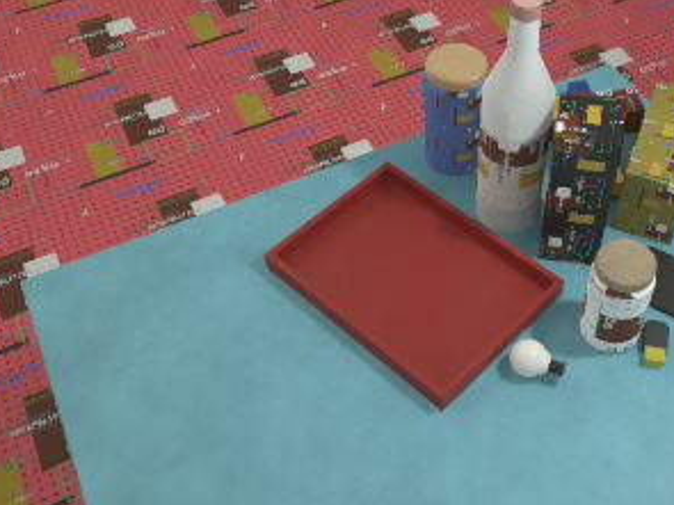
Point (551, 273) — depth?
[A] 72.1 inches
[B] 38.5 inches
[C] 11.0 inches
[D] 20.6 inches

[B] 38.5 inches

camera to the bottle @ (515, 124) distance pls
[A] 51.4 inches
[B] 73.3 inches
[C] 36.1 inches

[C] 36.1 inches

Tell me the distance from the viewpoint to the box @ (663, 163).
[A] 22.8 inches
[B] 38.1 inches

[B] 38.1 inches

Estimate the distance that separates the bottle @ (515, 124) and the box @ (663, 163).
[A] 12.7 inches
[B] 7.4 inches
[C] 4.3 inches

[B] 7.4 inches

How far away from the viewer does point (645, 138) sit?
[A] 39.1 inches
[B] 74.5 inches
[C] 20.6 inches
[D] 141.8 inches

[A] 39.1 inches

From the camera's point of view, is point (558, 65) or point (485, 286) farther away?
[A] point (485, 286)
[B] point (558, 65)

[B] point (558, 65)

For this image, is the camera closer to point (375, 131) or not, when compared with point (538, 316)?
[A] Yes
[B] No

[B] No

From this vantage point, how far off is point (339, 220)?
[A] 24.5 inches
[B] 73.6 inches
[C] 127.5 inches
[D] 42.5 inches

[D] 42.5 inches

